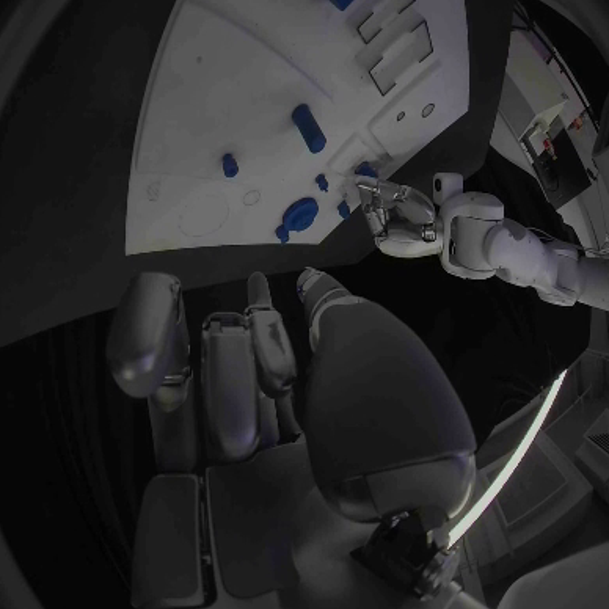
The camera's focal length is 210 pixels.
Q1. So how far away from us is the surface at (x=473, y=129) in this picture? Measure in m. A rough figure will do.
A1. 0.29 m

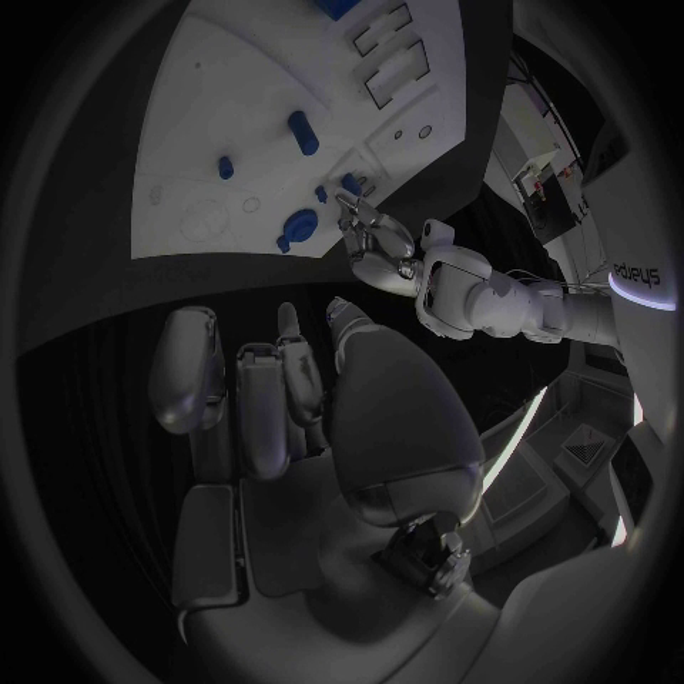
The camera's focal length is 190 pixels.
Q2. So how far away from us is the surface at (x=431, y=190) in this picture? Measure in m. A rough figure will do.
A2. 0.37 m

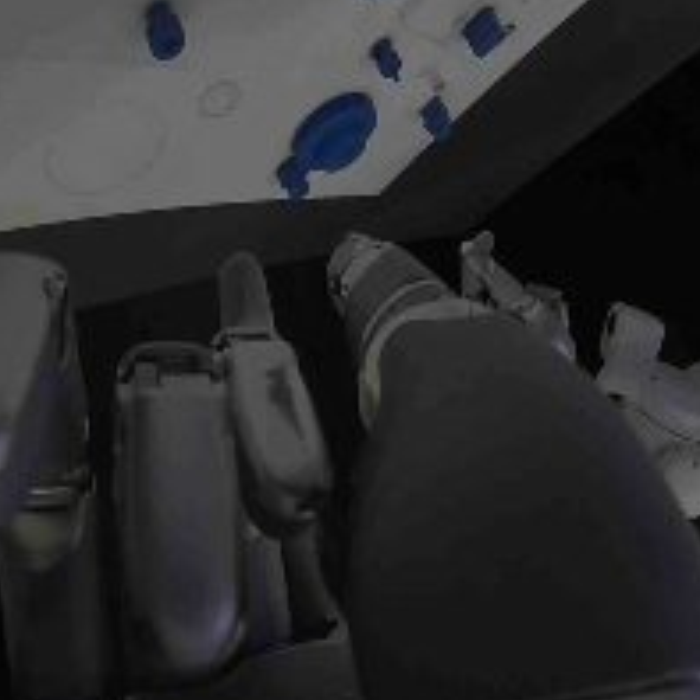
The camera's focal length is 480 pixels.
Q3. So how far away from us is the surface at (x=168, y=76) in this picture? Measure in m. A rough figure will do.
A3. 0.20 m

